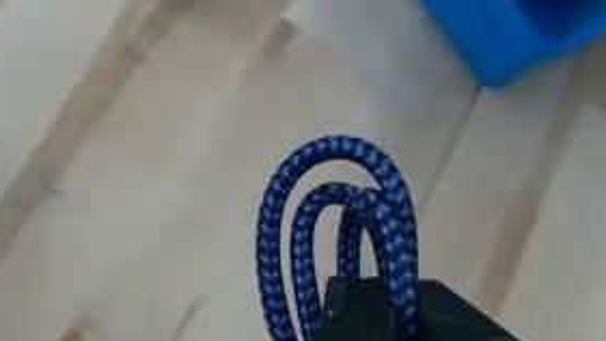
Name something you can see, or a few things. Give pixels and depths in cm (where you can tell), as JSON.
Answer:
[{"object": "folded blue-purple braided cable", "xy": [337, 214]}, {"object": "blue basket", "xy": [492, 24], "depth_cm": 25.8}]

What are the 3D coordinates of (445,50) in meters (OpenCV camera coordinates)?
(0.061, -0.051, 0.299)

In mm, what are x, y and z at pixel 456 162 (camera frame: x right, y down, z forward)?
(62, -3, 278)

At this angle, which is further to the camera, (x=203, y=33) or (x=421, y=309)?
(x=203, y=33)

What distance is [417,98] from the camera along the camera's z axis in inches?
11.28

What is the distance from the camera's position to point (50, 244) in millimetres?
233

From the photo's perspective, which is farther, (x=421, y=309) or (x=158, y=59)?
(x=158, y=59)

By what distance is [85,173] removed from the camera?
245mm

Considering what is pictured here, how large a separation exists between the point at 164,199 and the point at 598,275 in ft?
0.561

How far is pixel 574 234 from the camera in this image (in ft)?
0.908

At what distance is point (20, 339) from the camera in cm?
22.0

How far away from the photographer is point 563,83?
306mm

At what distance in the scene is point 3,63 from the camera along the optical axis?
10.02 inches

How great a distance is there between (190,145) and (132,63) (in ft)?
0.128

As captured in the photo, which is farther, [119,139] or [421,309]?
[119,139]

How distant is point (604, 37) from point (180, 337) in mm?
234

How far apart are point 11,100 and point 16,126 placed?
1.0 cm

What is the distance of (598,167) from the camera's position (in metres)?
0.292
